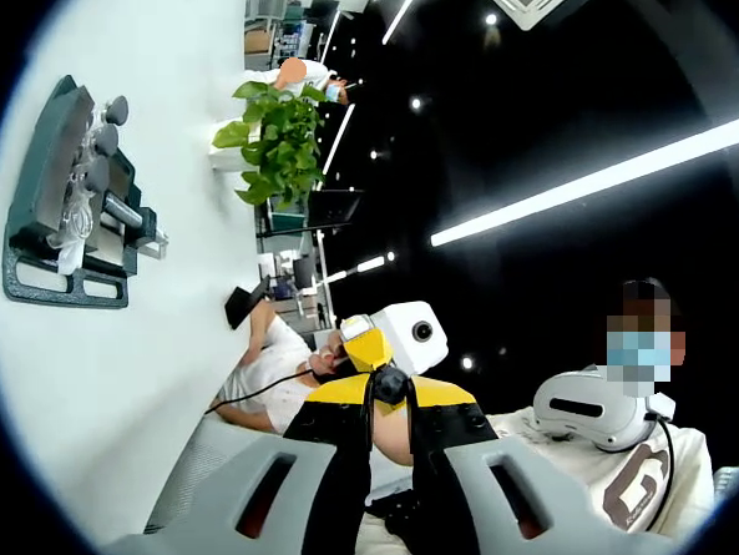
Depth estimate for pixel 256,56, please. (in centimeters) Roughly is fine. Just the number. 316
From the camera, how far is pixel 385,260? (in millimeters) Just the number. 4751
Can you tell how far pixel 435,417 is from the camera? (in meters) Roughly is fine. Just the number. 0.08
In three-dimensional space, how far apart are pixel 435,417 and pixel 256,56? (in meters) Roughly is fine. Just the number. 5.48
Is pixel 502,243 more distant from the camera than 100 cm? yes
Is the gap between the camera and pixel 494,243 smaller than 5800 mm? yes
